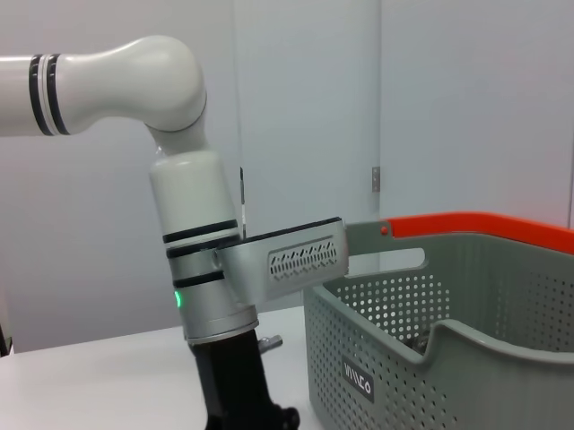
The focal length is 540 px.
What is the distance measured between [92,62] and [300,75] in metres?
0.547

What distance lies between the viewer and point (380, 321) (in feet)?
2.173

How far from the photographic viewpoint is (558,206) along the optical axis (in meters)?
0.596

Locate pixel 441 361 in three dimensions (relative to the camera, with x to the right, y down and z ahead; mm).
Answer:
(94, 91, 343)

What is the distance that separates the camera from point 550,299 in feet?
1.913

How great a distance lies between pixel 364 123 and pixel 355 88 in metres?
0.061

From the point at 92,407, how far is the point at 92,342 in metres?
0.188

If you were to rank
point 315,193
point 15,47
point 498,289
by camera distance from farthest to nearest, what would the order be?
point 315,193
point 15,47
point 498,289

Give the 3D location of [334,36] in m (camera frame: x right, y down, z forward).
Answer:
(0.070, -0.300, 0.902)

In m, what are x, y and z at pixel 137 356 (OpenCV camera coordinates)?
(-0.211, 0.190, 0.746)

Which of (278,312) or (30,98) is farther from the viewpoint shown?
(278,312)

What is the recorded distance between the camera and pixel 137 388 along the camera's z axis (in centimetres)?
65.9

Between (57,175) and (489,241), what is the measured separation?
0.640 metres

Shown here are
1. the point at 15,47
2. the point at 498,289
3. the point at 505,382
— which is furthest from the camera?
the point at 15,47

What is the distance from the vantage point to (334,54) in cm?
90.9

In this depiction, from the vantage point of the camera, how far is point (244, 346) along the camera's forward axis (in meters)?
0.421

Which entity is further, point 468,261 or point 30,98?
point 468,261

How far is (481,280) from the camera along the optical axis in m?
0.669

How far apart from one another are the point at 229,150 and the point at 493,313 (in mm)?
488

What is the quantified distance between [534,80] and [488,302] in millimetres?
265

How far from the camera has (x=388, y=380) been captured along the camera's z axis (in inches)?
16.04

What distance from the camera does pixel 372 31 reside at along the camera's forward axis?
35.82 inches

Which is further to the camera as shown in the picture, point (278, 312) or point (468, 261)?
point (278, 312)
